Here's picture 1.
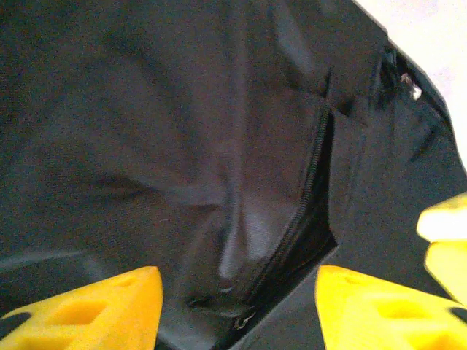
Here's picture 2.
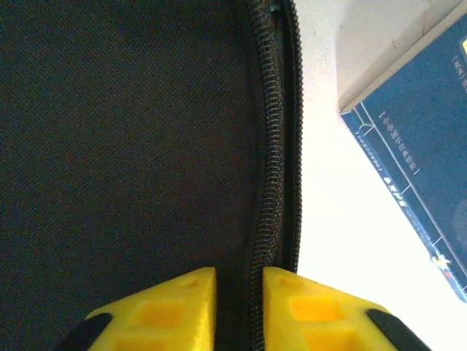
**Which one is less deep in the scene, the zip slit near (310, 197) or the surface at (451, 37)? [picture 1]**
The zip slit near (310, 197)

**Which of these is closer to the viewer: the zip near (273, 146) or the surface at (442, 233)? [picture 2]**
The zip near (273, 146)

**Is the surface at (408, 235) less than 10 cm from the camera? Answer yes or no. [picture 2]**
No

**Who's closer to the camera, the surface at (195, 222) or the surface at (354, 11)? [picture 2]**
The surface at (195, 222)

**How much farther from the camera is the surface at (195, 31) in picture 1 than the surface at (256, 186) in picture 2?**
3.4 cm

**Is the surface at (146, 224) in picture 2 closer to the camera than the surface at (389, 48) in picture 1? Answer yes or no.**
Yes

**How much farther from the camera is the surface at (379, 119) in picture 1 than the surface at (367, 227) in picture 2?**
5.1 cm

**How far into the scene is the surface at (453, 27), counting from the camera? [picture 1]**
About 40.6 cm

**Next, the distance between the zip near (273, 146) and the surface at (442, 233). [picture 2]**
About 17.1 cm

